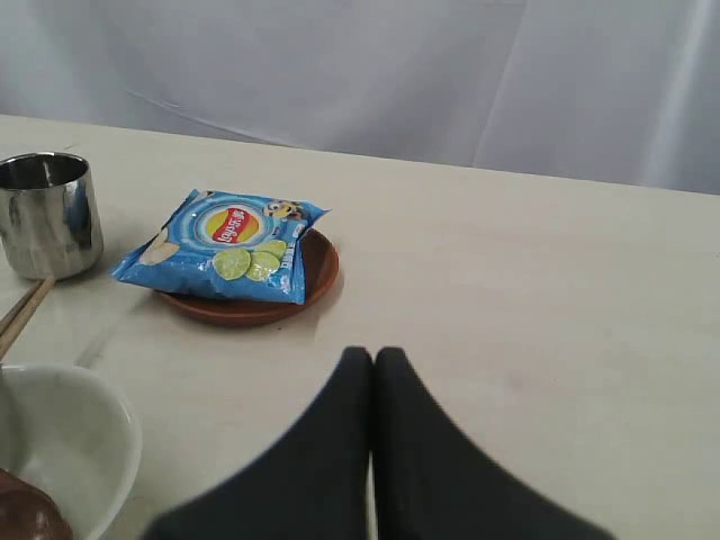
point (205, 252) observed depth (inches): 15.3
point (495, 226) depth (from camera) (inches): 21.9
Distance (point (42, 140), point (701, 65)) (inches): 33.5
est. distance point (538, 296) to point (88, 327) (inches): 13.5
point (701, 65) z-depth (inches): 30.3
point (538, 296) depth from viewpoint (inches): 18.2
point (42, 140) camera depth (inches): 25.2
